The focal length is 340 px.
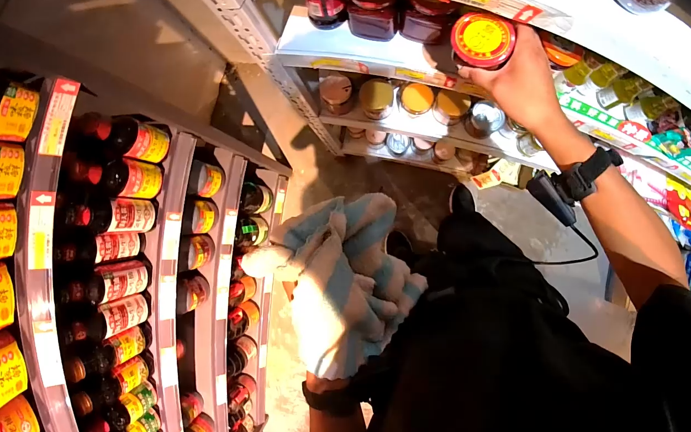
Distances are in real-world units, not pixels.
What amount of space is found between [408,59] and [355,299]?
1.195ft

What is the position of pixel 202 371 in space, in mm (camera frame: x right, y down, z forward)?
(-466, 456, 917)

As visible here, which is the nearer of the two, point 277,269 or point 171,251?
point 277,269

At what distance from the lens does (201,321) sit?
92.2 centimetres

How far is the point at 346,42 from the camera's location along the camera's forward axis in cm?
49.2

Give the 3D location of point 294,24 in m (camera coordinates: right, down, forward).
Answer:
(-0.096, -0.321, 0.500)

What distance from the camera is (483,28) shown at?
0.312 m

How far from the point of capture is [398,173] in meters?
1.319

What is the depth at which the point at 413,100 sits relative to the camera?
0.751 metres

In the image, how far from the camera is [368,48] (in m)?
0.489

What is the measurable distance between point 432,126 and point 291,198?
0.739 metres

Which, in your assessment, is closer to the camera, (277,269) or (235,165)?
(277,269)

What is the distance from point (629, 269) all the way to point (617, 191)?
0.277ft

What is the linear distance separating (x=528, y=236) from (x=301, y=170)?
101.0cm

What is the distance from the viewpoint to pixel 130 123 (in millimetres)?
475

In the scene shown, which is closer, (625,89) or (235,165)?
(625,89)

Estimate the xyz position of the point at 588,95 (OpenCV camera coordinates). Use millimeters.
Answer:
(385, -221, 433)

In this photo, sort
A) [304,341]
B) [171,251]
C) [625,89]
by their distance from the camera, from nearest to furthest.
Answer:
[304,341]
[625,89]
[171,251]

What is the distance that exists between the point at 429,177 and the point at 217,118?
3.146 ft

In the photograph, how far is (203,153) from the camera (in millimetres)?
881

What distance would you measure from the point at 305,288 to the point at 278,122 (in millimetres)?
1251

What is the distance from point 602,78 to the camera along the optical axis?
38.5 centimetres

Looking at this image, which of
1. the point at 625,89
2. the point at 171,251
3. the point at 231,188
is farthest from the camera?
the point at 231,188
